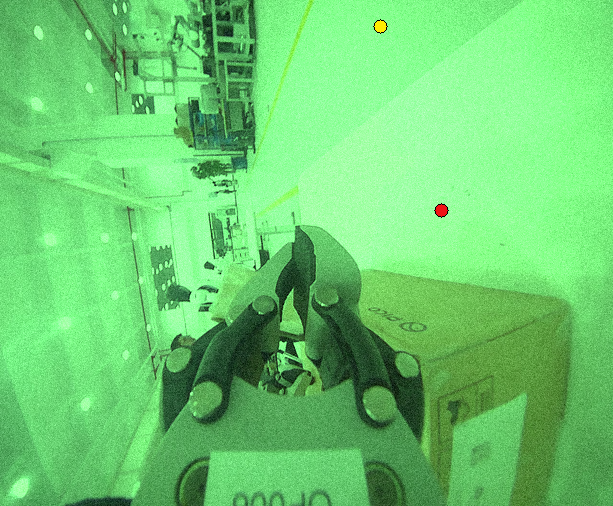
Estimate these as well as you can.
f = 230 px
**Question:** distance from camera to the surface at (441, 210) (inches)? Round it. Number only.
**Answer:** 11

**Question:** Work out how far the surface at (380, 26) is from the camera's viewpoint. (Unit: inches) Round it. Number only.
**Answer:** 43

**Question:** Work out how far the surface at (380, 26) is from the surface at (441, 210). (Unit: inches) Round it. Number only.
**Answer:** 54

